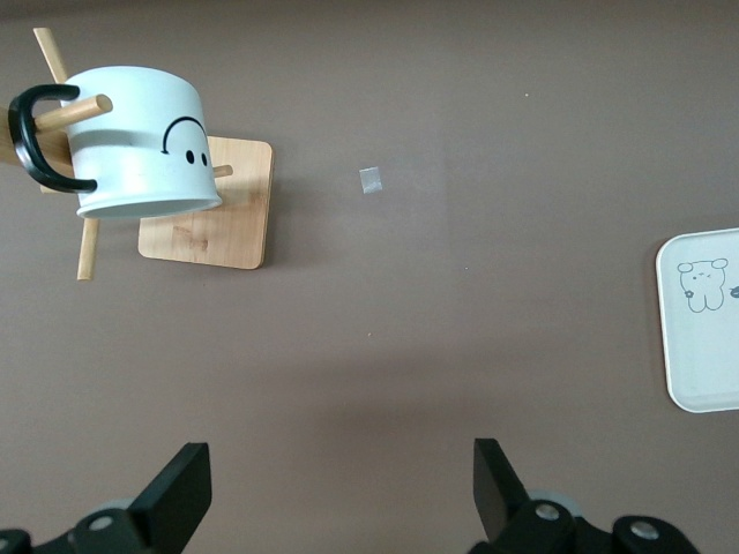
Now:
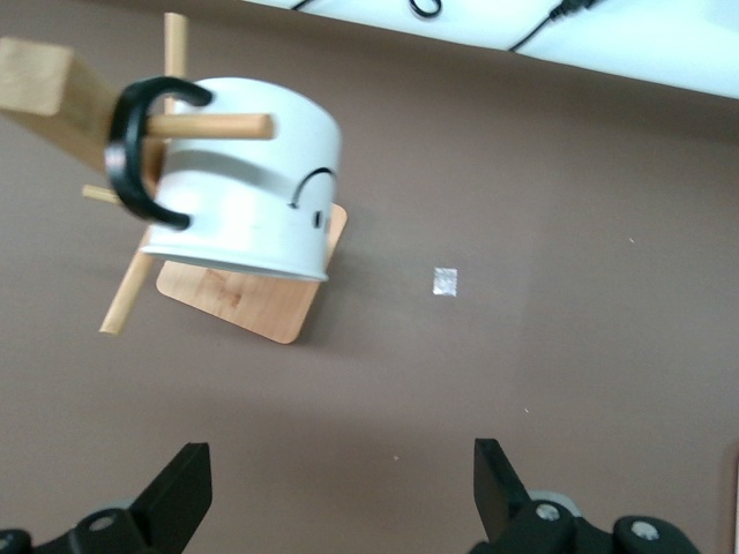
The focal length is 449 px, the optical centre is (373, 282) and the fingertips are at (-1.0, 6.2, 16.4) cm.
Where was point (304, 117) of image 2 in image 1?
[152, 83]
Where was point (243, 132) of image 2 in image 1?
[90, 111]
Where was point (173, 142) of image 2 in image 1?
[68, 131]
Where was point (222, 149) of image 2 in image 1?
[96, 126]
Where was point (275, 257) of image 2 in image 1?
[166, 192]
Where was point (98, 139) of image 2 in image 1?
[9, 144]
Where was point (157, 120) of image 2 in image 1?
[40, 119]
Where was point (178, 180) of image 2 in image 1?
[80, 157]
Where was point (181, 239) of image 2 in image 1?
[96, 197]
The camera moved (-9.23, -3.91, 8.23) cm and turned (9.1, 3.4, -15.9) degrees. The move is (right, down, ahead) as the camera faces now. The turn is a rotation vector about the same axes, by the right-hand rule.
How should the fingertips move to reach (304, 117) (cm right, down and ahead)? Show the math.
Same point in image 1: (152, 83)
Lens distortion: small
With the camera's turn undone = (152, 83) rotated by (-9.1, -3.4, 15.9) degrees = (186, 105)
Parallax in x = 186 - 304 = -118 px
Pixels from centre = 186 - 373 = -187 px
Depth = (focal length * move right - pixels from centre * move ahead) / parallax = (449 * (-9.23) - (-187) * 8.23) / (-118) = (-4144.27 - (-1539.01)) / (-118) = -2605.26 / (-118) = 22.1 cm
Right of the camera = (x - centre x) * depth / focal length = (304 - 373) * 22.1 / 449 = -3.4 cm
Down from the camera = (y - centre y) * depth / focal length = (117 - 282) * 22.1 / 449 = -8.1 cm
Offset = (right, down, depth) - fingertips = (-3.4, -8.1, 22.1) - (-1.0, 6.2, 16.4) = (-2.4, -14.3, 5.7) cm
Between the fingers? no
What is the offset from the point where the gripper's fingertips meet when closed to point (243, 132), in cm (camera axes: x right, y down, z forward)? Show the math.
Same point in image 1: (90, 111)
Lens distortion: small
With the camera's turn undone = (90, 111) rotated by (-9.1, -3.4, 15.9) degrees = (118, 112)
Parallax in x = 118 - 243 = -125 px
Pixels from centre = 118 - 373 = -255 px
Depth = (focal length * move right - pixels from centre * move ahead) / parallax = (449 * (-9.23) - (-255) * 8.23) / (-125) = (-4144.27 - (-2098.65)) / (-125) = -2045.62 / (-125) = 16.4 cm
Right of the camera = (x - centre x) * depth / focal length = (243 - 373) * 16.4 / 449 = -4.7 cm
Down from the camera = (y - centre y) * depth / focal length = (132 - 282) * 16.4 / 449 = -5.5 cm
Offset = (right, down, depth) - fingertips = (-4.7, -5.5, 16.4) - (-1.0, 6.2, 16.4) = (-3.7, -11.7, 0.0) cm
Between the fingers? no
